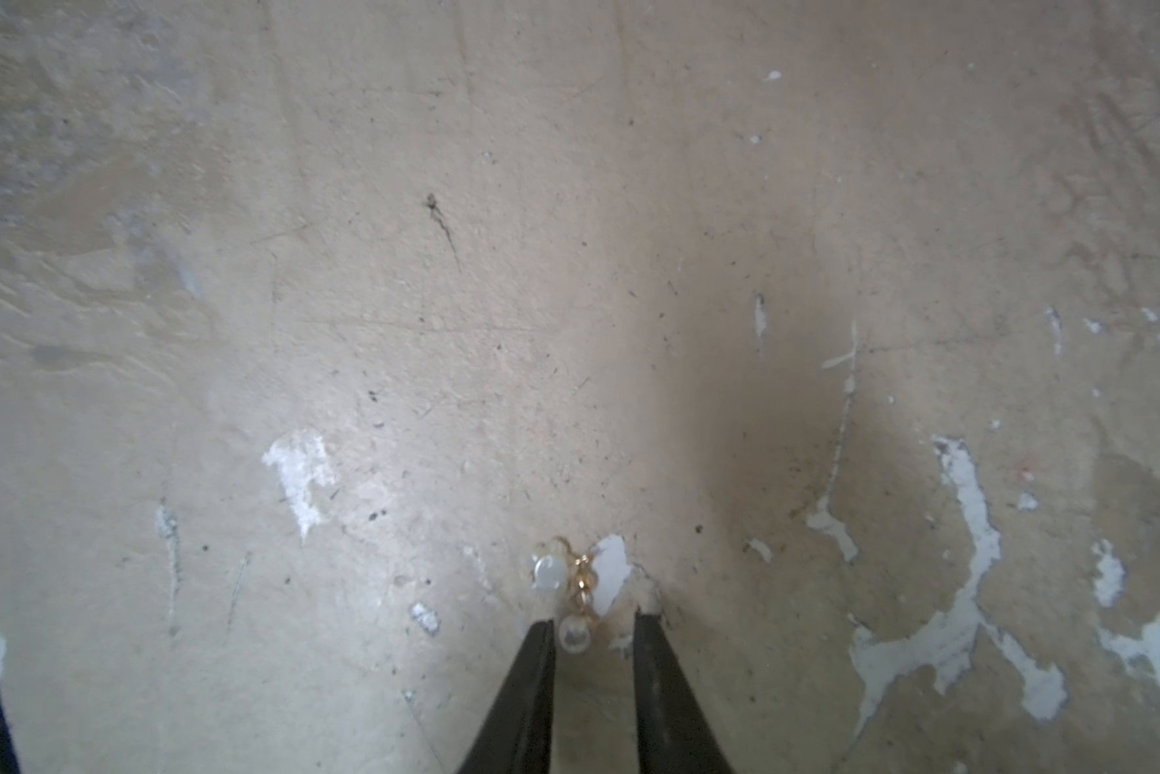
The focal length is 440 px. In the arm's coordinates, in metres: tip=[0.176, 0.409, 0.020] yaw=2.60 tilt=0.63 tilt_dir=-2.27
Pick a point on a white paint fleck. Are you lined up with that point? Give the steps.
White paint fleck: at (611, 568)
Going straight down, the gripper lands at: (589, 630)
Gap right in the image ≈ 0.005 m
Gap up in the image ≈ 0.013 m
Image right, in the arm's axes = (cos(yaw), sin(yaw)) = (cos(2.60), sin(2.60)) = (-0.857, 0.516)
Image up, in the arm's axes = (-sin(yaw), cos(yaw)) = (-0.516, -0.857)
Move = gap right × image right + gap up × image up = 0.005 × (-0.857, 0.516) + 0.013 × (-0.516, -0.857) = (-0.011, -0.009) m
Goal = tip + move = (0.176, 0.409) + (-0.011, -0.009) = (0.165, 0.400) m
Distance to move = √((-0.011)² + (-0.009)²) = 0.014 m
Lined up (within 0.02 m)? 0.014 < 0.02, so yes
